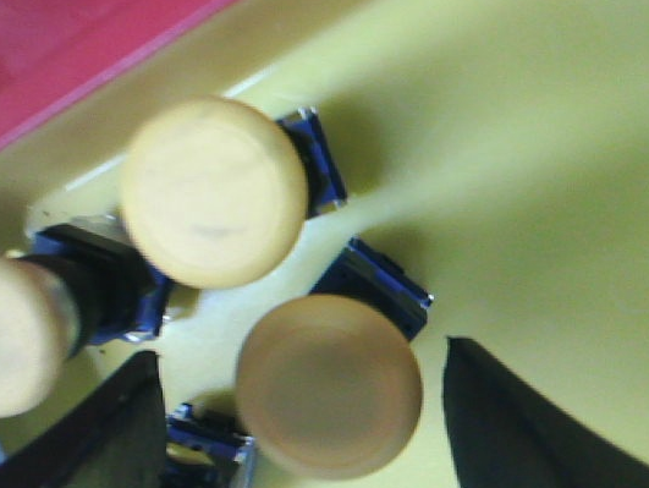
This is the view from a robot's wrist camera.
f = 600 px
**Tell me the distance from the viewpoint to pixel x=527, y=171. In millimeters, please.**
182 mm

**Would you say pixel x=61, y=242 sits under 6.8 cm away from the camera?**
no

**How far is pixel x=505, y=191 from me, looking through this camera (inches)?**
7.3 in

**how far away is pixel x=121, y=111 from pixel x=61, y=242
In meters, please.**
0.045 m

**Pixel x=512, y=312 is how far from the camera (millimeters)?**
189 mm

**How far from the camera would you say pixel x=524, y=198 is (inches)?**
7.2 in

